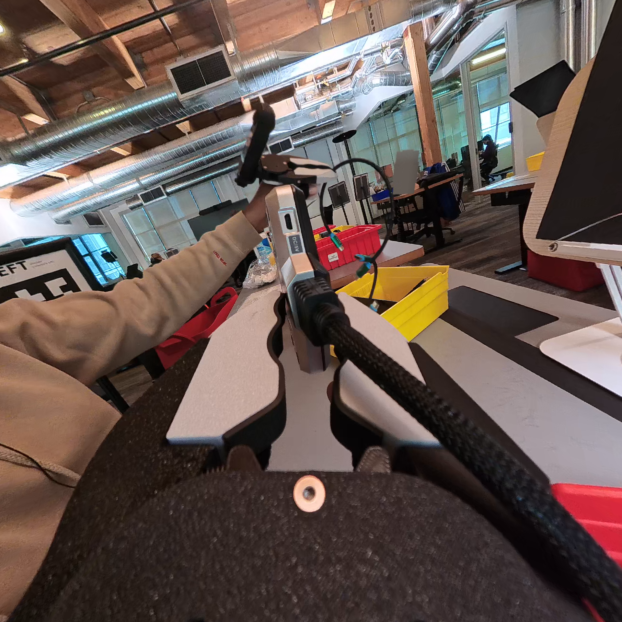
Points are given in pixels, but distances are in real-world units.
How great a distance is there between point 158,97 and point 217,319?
339.5cm

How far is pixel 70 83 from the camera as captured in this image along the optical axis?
3187 mm

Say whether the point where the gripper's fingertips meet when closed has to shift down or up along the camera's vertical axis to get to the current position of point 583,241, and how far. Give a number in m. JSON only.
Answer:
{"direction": "up", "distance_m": 0.076}

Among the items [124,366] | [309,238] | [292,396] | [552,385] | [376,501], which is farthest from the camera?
[124,366]

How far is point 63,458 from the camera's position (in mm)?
294

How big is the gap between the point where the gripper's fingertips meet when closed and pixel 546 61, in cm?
592.3

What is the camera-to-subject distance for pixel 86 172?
4.735m

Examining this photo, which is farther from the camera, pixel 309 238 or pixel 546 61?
pixel 546 61

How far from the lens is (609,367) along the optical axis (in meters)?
0.334

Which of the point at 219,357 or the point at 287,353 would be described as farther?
the point at 287,353

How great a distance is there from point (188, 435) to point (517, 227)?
4109mm

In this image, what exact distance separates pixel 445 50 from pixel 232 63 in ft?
11.041

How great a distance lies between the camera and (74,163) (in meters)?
4.523

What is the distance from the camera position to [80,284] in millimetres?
709

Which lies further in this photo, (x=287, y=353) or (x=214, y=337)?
(x=287, y=353)

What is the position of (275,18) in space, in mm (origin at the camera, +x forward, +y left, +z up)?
(3325, 452, 3726)

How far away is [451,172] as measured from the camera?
3.125 m

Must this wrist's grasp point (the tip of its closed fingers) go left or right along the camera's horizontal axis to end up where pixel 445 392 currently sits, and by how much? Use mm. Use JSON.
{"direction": "right", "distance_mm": 40}

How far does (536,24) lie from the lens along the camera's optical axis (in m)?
3.492

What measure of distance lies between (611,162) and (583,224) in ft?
0.217

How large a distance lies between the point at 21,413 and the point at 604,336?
76.1 cm

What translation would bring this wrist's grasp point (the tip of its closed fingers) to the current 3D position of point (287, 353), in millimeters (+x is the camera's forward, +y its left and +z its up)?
(534, 61, -118)

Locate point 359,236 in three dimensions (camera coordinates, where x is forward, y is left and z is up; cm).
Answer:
(104.1, -19.5, 29.9)

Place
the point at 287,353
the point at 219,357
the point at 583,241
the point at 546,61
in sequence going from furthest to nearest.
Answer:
the point at 546,61, the point at 287,353, the point at 583,241, the point at 219,357

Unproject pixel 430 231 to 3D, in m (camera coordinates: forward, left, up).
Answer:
(3.848, -1.760, 1.168)

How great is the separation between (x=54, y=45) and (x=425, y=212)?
4534mm

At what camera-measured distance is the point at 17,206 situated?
4.442 meters
